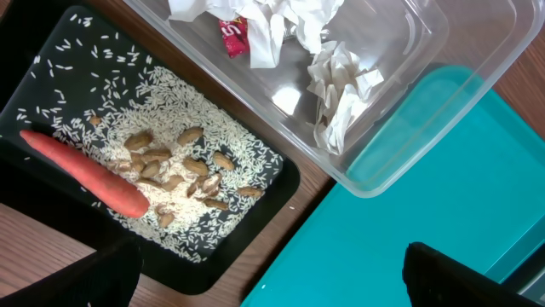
The camera is separated from point (341, 175) by 21.4 centimetres.
The distance separating point (392, 90) and point (526, 177) is roughly 23.4 centimetres.
The vector from point (228, 212) to point (182, 276) has a length of 8.8 centimetres.
From where the picture was taken, point (226, 153) is about 29.2 centimetres away.
The distance from the camera to point (392, 90) is 29.1 centimetres.
Along the camera's viewing axis, point (228, 212) is 31.4 centimetres out.
